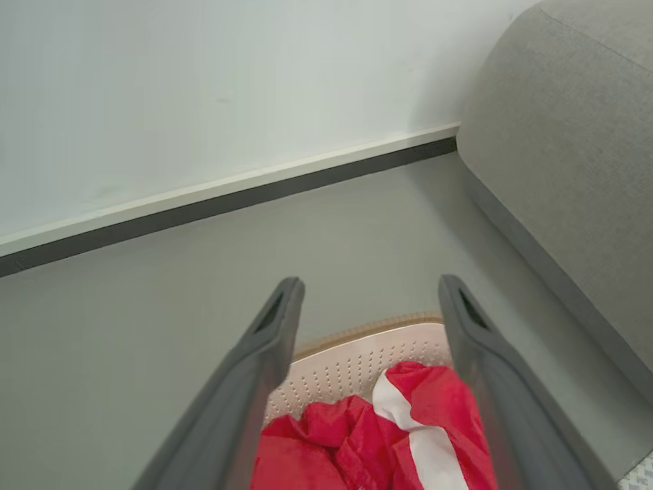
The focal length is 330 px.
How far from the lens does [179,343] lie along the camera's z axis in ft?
1.60

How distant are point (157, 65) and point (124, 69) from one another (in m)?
0.04

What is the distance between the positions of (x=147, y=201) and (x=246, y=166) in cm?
16.5

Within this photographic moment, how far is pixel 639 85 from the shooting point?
0.29 m

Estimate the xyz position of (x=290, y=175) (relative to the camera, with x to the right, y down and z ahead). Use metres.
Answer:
(-0.064, -0.126, 0.618)

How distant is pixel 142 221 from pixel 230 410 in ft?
1.98

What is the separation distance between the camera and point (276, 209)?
644mm

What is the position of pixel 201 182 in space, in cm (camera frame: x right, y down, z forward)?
(-20.5, -10.3, 58.2)

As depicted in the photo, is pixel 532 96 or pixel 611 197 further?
pixel 532 96

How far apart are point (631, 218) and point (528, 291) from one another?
9.04 inches

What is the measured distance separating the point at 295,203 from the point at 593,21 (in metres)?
0.50

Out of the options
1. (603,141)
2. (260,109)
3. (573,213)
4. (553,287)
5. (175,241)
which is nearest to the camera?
(603,141)

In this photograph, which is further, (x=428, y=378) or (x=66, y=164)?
(x=66, y=164)

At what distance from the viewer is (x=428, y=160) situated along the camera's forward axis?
2.343 feet

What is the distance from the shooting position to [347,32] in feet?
1.58

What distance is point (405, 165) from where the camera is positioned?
2.324 ft

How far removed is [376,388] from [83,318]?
17.46 inches

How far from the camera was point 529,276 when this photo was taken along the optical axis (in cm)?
52.7

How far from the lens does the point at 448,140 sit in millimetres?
697

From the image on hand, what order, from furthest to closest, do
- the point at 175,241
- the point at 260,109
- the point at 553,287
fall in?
the point at 175,241 > the point at 260,109 > the point at 553,287

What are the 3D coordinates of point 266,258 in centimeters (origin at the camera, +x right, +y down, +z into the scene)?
(-10.0, 2.2, 57.6)

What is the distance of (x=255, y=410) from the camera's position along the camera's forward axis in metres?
0.07

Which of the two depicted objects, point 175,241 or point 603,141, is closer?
point 603,141
